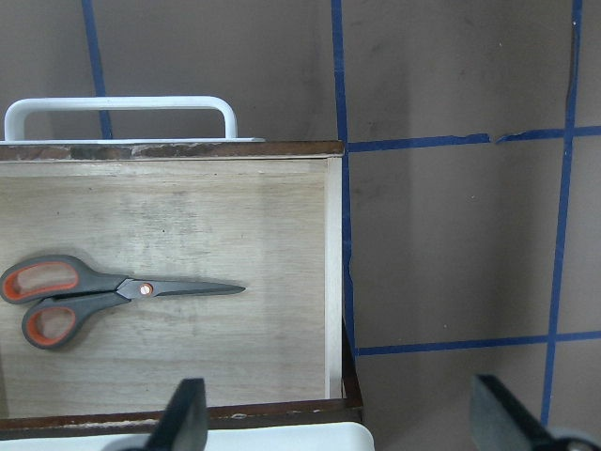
**Question:** Tell me the sideways offset of the white handle relative to the end effector.
**Answer:** 8.5 inches left

**Question:** What's the sideways correction so the jaws line up with the scissors?
**Answer:** 7.9 inches left

**Question:** Along the approach direction, how far is the scissors past the fingertips?
**Answer:** about 7.7 inches

**Question:** How far is the white handle in front of your fingers, counting only the gripper's forward direction?
**Answer:** about 6.6 inches

